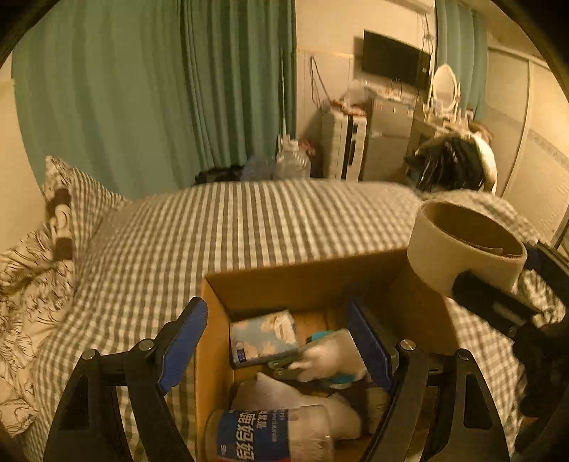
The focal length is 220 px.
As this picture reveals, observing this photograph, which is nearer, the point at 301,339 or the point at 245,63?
the point at 301,339

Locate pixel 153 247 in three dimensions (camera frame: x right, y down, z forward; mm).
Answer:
(-218, 8, 350)

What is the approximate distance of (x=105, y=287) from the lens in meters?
0.281

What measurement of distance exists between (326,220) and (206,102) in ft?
6.029

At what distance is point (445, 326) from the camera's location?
0.147 meters

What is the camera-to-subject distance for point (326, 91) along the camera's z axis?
1527 millimetres

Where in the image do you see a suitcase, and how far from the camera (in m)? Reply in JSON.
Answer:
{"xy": [342, 146], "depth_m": 1.476}

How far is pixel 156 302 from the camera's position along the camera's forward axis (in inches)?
10.86

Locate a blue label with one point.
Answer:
[264,435]

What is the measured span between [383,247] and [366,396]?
9.22 inches

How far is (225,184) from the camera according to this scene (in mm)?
487

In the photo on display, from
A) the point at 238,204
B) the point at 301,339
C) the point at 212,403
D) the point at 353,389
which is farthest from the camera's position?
the point at 238,204

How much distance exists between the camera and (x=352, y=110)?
1345mm

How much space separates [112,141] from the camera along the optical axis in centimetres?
67.4

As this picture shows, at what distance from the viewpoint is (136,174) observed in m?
0.891

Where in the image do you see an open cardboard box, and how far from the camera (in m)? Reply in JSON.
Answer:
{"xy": [301, 280], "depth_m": 0.208}

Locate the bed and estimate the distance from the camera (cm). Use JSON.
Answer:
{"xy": [249, 220], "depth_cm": 38.4}

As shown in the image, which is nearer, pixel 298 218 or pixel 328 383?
pixel 328 383

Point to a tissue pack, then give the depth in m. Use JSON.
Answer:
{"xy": [260, 335], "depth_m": 0.224}

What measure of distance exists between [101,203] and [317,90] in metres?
1.831

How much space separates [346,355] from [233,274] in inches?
5.13

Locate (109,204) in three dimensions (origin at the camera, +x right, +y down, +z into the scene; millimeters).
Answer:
(-438, -101, 450)

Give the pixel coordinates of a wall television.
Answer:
(394, 63)
